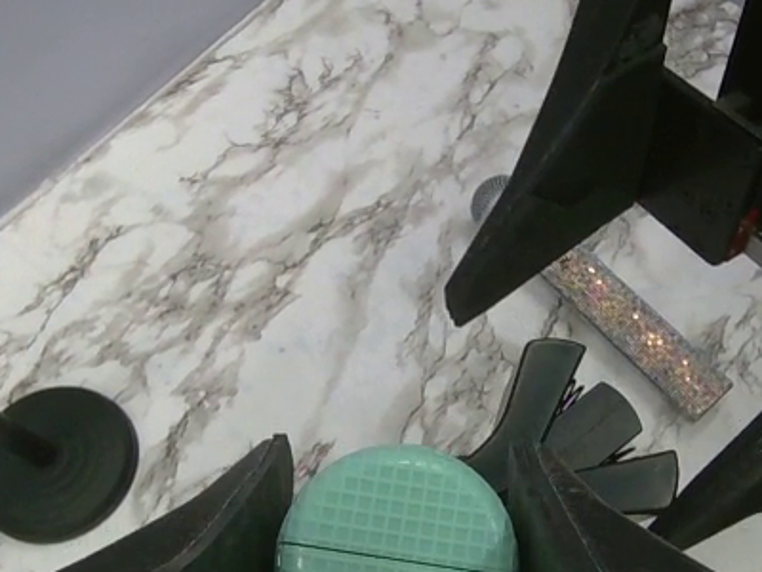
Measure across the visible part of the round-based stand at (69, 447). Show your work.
Physical size ≈ 10.6 cm
Endpoints: (4, 532), (107, 399)
Size in the image = √((107 − 4)² + (532 − 399)²) = 168 px
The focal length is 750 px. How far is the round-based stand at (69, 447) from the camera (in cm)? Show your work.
Distance from the camera = focal length × physical size ÷ size in the image = 750 × 10.6 ÷ 168 = 47.3 cm
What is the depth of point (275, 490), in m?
0.130
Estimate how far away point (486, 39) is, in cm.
67.3
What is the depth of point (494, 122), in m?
0.635
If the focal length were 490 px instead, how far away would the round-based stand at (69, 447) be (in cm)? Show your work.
Distance from the camera = focal length × physical size ÷ size in the image = 490 × 10.6 ÷ 168 = 30.9 cm
